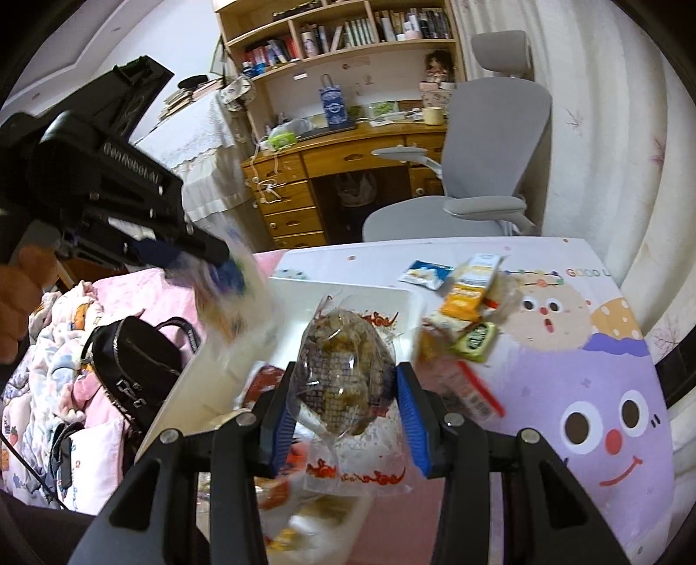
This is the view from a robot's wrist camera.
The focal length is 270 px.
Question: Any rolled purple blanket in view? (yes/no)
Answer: no

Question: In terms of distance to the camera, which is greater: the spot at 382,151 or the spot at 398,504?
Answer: the spot at 382,151

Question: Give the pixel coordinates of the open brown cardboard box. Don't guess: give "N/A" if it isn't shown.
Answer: N/A

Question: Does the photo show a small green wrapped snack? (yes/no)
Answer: yes

